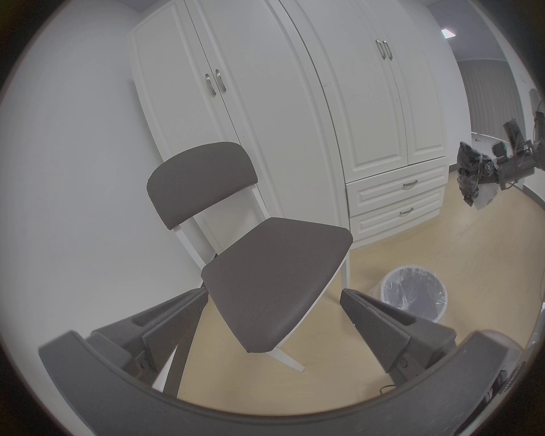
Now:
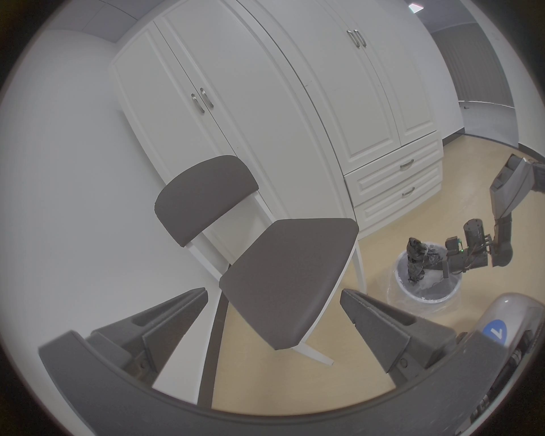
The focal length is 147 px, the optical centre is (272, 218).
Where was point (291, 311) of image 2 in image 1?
[271, 313]
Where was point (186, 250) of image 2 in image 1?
[172, 234]
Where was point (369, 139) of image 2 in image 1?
[377, 152]
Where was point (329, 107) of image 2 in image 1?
[344, 112]
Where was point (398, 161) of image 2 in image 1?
[402, 179]
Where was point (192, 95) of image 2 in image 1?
[206, 76]
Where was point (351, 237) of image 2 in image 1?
[345, 246]
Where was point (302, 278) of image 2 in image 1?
[288, 281]
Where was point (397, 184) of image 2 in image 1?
[397, 202]
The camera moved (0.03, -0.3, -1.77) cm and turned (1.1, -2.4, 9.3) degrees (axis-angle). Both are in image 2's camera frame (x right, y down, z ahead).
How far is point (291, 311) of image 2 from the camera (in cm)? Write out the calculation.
Same point in image 1: (271, 313)
Lens distortion: too large to triangulate
Estimated depth ~ 26.4 cm
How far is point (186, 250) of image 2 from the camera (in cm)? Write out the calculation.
Same point in image 1: (172, 234)
Lens distortion: too large to triangulate
Estimated depth ~ 85.9 cm
